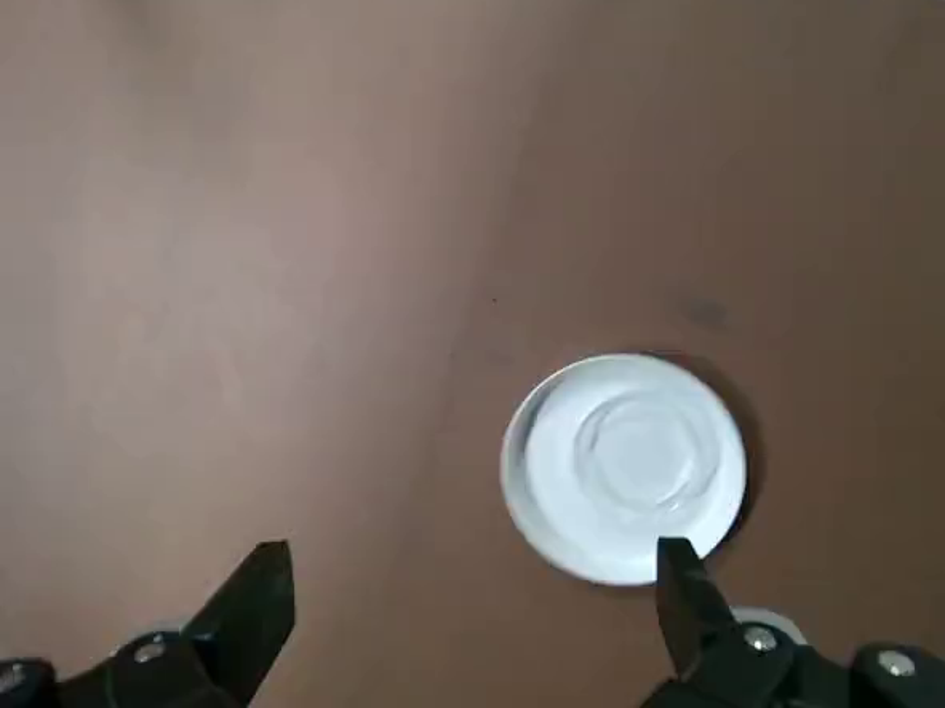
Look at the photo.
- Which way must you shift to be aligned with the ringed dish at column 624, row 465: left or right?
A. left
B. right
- B.
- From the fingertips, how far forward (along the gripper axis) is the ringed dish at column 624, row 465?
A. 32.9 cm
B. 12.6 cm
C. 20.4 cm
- A.
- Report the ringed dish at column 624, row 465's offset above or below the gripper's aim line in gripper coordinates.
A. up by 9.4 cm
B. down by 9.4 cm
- B.
